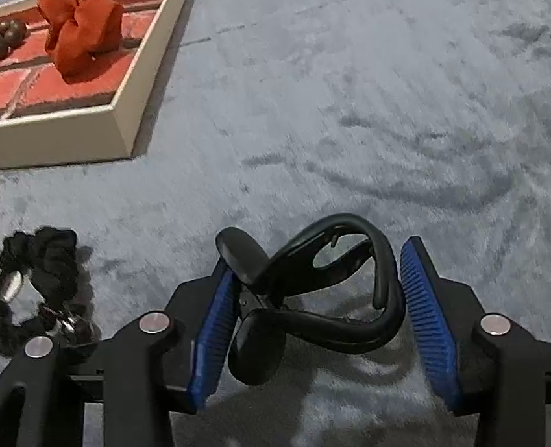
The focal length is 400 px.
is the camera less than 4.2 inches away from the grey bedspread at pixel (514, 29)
no
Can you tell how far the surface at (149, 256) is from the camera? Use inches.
I'd estimate 6.8 inches.
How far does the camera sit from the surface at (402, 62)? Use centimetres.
Somewhere near 23.4 centimetres.
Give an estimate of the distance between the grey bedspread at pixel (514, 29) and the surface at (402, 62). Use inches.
Just about 3.9 inches.
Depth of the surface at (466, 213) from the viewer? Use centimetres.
Approximately 17.2 centimetres.
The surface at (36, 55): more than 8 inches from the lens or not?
yes
